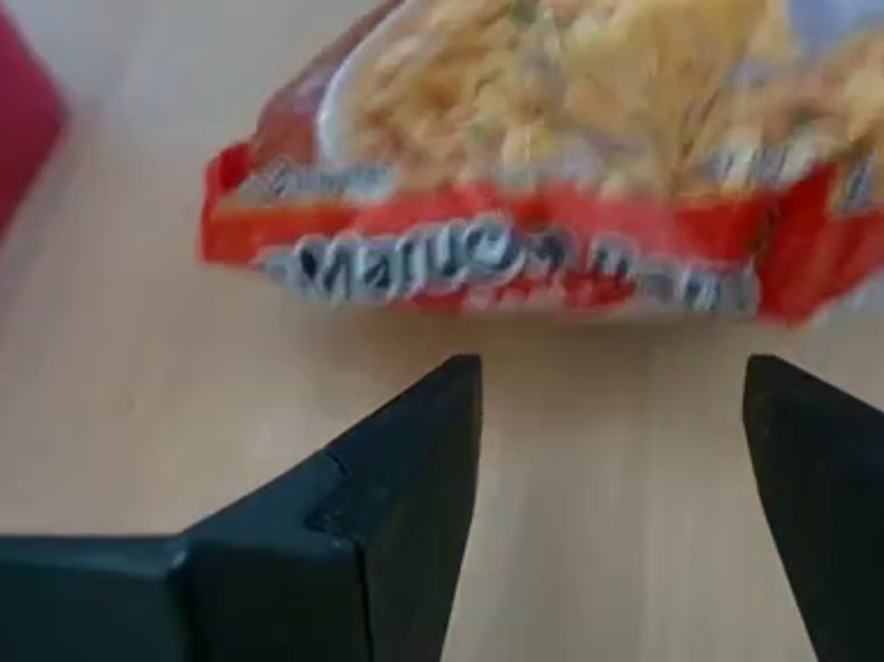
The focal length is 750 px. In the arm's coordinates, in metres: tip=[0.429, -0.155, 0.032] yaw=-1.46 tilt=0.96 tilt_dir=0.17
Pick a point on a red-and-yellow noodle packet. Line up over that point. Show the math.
Red-and-yellow noodle packet: at (676, 105)
Spot straight below the gripper: (612, 461)
Error right in the image: about 0.012 m
Error up in the image: about 0.036 m
Image right, in the arm's axes = (cos(yaw), sin(yaw)) = (cos(-1.46), sin(-1.46)) = (0.111, -0.994)
Image up, in the arm's axes = (-sin(yaw), cos(yaw)) = (0.994, 0.111)
Move = error right * image right + error up * image up = 0.012 * (0.111, -0.994) + 0.036 * (0.994, 0.111) = (0.037, -0.008) m
Goal = tip + move = (0.429, -0.155) + (0.037, -0.008) = (0.466, -0.163) m
Length of the move = sqrt(0.037^2 + (-0.008)^2) = 0.038 m
Lined up already (within 0.02 m)? 0.038 >= 0.02, so no
